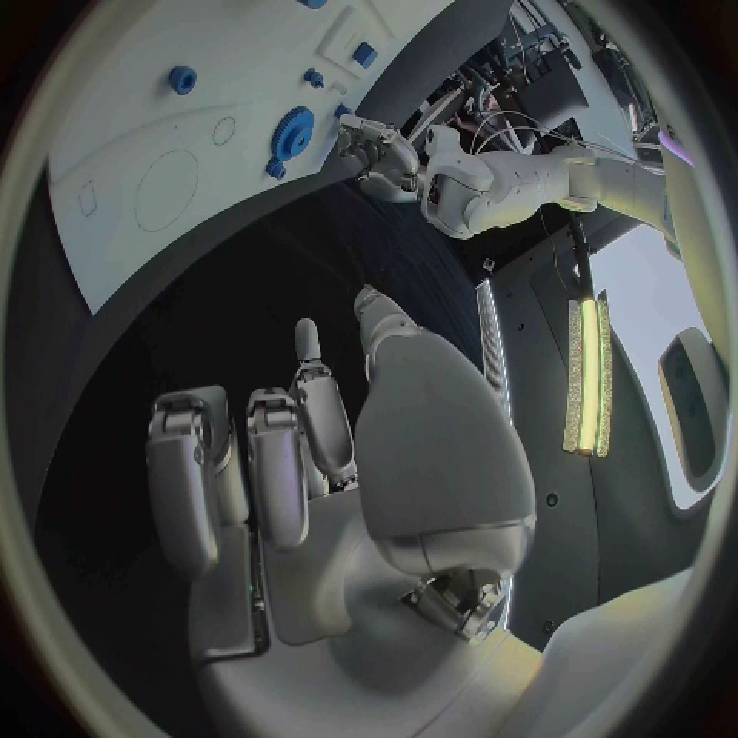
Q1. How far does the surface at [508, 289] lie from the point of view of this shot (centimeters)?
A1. 212.9 centimeters or so.

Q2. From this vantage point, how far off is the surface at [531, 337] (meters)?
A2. 1.535 meters from the camera.

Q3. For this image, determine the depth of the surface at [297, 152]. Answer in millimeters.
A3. It's roughly 195 millimeters from the lens.

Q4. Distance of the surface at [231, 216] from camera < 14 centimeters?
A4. Nope

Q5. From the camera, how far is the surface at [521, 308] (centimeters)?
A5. Around 179.0 centimeters.

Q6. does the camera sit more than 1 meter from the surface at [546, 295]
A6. Yep

